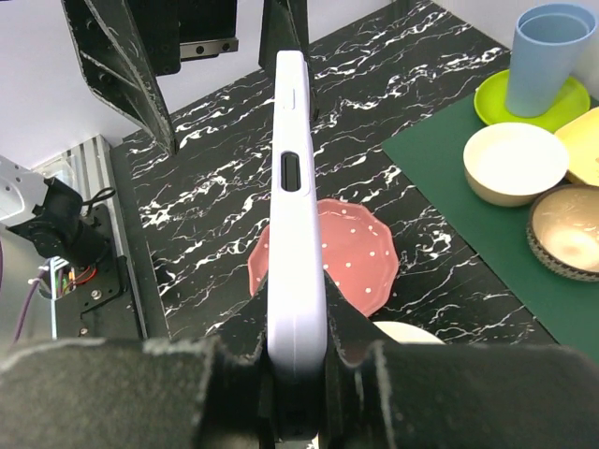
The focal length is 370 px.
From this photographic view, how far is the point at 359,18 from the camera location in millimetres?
786

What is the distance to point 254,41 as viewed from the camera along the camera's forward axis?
756 millimetres

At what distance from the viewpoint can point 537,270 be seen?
42.7cm

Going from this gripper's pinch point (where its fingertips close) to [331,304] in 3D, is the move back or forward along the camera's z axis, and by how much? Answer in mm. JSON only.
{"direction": "back", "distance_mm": 47}

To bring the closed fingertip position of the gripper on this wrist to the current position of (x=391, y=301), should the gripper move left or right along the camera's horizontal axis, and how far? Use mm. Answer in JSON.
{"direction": "right", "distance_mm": 111}

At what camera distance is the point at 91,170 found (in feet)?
2.357

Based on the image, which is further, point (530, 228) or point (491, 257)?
point (491, 257)

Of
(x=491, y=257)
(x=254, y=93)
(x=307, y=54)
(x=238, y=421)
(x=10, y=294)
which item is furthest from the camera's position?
(x=254, y=93)

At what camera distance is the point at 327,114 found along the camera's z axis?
65.0cm

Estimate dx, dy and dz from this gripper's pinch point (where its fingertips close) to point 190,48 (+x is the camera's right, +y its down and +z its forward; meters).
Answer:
(-0.075, -0.143, 0.099)

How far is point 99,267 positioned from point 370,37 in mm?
660

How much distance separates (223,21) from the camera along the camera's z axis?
0.836 ft

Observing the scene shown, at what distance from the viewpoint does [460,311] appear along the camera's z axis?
0.428 meters

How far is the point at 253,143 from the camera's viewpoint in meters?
0.654

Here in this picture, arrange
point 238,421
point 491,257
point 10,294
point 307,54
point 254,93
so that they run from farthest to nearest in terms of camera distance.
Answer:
1. point 254,93
2. point 10,294
3. point 491,257
4. point 307,54
5. point 238,421

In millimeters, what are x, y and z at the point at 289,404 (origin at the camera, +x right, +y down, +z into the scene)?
(-3, 39, 81)

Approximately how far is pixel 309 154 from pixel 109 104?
0.557 feet

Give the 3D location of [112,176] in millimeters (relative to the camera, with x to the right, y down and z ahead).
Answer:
(-370, -101, 707)

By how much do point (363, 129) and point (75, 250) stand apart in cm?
48.4

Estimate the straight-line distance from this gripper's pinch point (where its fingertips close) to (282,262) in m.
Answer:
0.071

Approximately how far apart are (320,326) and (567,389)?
0.047 m

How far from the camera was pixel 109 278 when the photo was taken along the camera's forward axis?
0.556 m

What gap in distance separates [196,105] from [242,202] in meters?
0.297

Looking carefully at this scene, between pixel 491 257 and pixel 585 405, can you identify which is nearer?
pixel 585 405

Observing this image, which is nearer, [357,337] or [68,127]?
[357,337]

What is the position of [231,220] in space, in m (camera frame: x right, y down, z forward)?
(-0.112, -0.013, 0.575)

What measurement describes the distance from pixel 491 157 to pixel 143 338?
1.752ft
